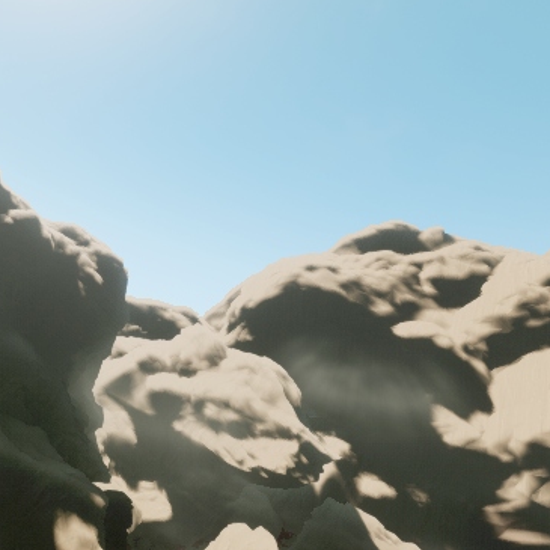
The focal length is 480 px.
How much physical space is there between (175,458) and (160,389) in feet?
33.4

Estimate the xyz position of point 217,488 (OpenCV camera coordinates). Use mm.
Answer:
(-8661, 28695, 70059)

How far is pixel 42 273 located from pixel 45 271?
1.18 feet

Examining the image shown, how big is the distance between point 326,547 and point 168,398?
29.1 metres

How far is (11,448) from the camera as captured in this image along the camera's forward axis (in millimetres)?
35258

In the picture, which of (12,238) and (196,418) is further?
(196,418)

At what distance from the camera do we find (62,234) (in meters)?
54.5

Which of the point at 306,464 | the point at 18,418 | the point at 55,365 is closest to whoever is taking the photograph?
the point at 18,418

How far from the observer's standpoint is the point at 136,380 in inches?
3150

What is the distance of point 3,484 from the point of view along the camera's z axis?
3291 cm

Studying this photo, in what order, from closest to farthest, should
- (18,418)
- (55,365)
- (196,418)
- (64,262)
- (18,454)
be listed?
1. (18,454)
2. (18,418)
3. (55,365)
4. (64,262)
5. (196,418)

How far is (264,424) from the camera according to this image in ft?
238

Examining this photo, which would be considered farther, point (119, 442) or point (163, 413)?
point (163, 413)

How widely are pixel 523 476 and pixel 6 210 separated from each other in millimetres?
90316

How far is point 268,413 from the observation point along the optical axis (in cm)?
7367

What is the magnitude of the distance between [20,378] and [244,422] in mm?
37313

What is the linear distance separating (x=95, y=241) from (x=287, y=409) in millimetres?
36778

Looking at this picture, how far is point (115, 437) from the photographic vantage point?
69193 millimetres

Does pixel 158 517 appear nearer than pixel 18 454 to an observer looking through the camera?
No

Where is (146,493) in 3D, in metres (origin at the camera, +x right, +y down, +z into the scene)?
(-17.61, 28.46, 66.26)

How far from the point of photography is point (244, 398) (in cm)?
7540

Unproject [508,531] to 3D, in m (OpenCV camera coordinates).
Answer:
(35.22, 39.28, 89.80)

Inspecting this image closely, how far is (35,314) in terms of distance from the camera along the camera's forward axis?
153 feet
